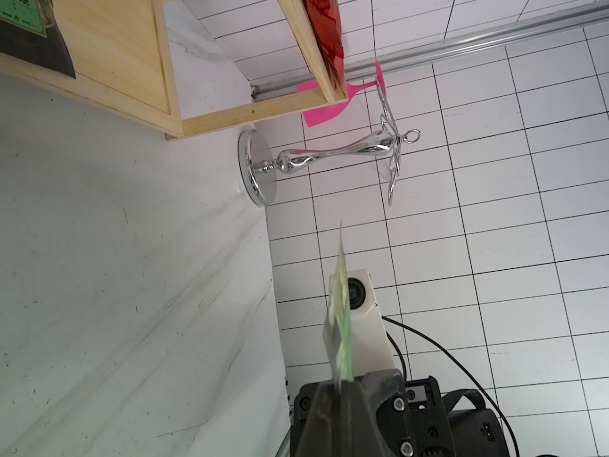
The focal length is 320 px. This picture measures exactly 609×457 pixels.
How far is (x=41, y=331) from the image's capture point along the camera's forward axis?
242 millimetres

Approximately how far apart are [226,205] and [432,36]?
22.42 inches

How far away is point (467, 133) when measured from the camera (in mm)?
672

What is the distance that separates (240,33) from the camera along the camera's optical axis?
595mm

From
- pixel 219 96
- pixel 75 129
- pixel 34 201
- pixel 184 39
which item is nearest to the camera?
pixel 34 201

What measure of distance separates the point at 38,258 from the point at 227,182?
0.330 meters

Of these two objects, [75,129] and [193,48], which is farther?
[193,48]

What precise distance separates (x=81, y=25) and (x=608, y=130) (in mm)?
885

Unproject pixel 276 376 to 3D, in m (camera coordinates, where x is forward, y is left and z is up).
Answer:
(0.643, 0.051, -0.272)

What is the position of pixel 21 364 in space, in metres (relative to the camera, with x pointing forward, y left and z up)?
(0.228, 0.183, -0.082)

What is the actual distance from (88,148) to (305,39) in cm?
21.4

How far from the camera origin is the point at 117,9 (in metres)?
0.324

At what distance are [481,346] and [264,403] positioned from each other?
44.4 centimetres

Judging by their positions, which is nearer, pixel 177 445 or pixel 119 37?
pixel 119 37

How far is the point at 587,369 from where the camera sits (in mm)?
585

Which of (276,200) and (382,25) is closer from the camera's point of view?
(382,25)

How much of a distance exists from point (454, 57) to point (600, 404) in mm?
736

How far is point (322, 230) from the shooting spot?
0.738 meters

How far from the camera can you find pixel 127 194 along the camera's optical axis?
336 millimetres

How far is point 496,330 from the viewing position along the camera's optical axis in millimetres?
631

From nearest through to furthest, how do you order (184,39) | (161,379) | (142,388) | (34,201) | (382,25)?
(34,201)
(142,388)
(161,379)
(184,39)
(382,25)

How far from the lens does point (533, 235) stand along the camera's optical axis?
0.625 metres

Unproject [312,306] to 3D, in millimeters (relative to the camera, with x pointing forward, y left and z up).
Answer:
(726, -23, -164)
